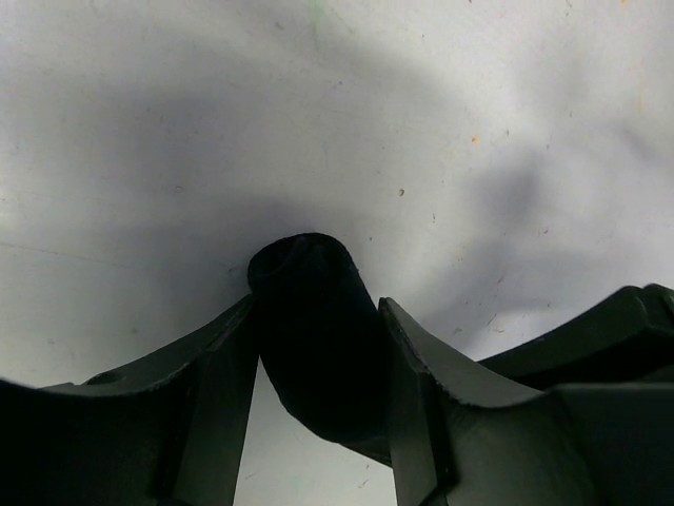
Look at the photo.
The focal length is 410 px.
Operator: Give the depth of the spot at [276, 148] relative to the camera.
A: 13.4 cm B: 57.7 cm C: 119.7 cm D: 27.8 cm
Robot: A: 13.4 cm
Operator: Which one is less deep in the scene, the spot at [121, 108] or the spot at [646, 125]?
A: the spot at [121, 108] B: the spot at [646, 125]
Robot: A: the spot at [121, 108]
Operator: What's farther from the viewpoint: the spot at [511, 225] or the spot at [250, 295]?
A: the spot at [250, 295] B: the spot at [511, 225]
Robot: B: the spot at [511, 225]
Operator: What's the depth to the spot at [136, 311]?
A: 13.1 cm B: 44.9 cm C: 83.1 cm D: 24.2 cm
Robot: A: 13.1 cm
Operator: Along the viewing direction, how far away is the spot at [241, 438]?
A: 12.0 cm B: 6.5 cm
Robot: A: 12.0 cm
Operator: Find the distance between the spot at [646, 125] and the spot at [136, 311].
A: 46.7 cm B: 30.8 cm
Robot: B: 30.8 cm
